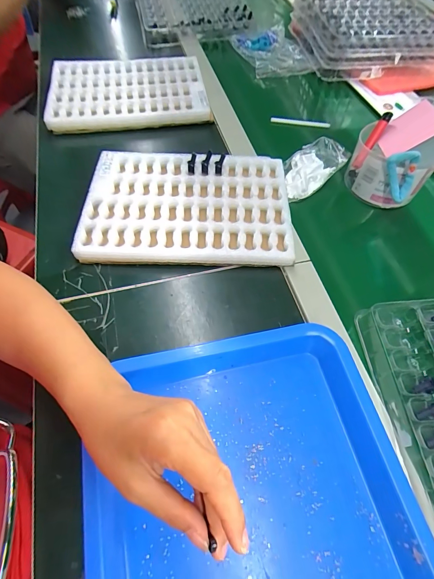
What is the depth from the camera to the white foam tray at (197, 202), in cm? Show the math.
Opposite edges: (77, 222), (292, 226)
Real size across the line of sight: about 29.8 cm
Size in the image = sqrt((292 - 77)^2 + (226 - 222)^2) = 215 px
Focal length: about 320 px
Depth = focal length * real size / size in the image = 320 * 29.8 / 215 = 44.4 cm
